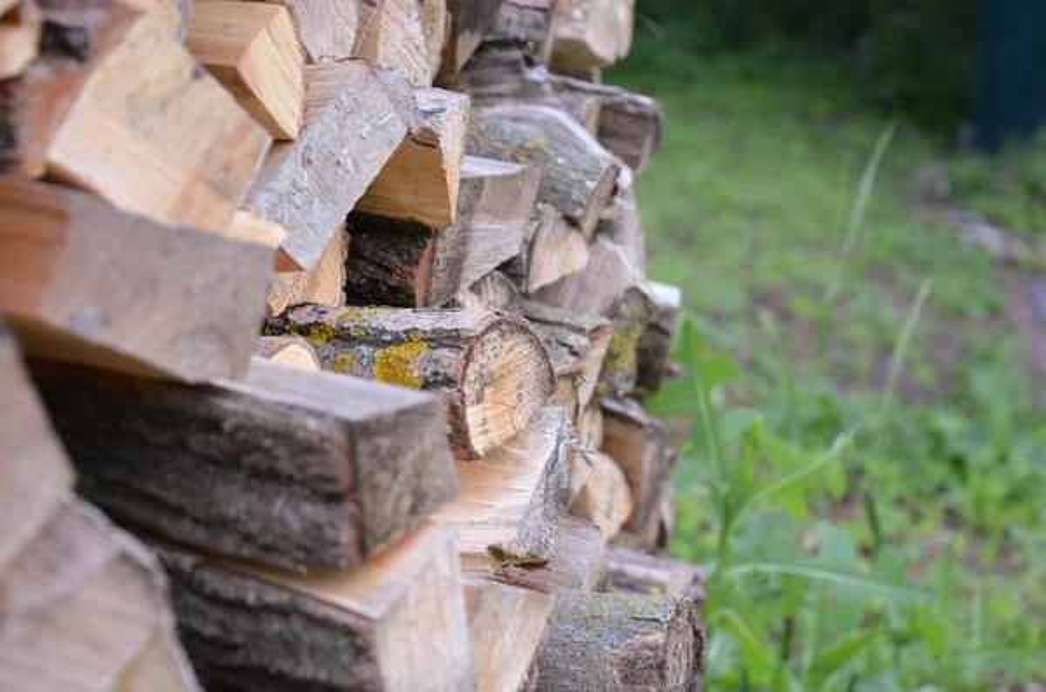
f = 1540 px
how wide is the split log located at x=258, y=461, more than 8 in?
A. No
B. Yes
A
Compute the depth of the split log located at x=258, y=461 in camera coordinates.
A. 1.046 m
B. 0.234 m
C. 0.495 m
A
